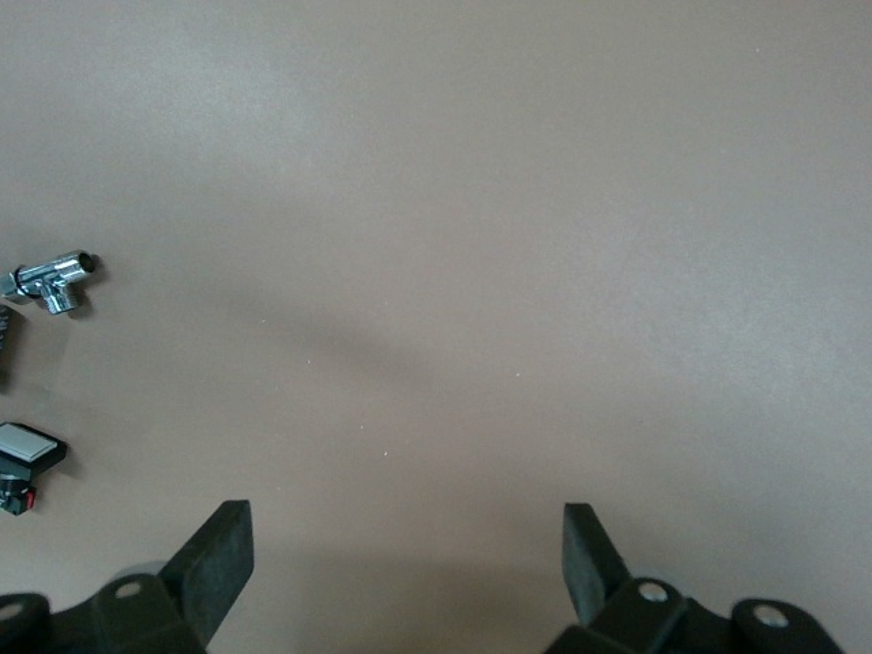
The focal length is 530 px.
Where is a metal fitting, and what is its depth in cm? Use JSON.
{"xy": [47, 279], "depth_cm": 35.5}
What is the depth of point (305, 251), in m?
0.362
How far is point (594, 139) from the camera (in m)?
0.341
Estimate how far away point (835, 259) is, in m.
0.343
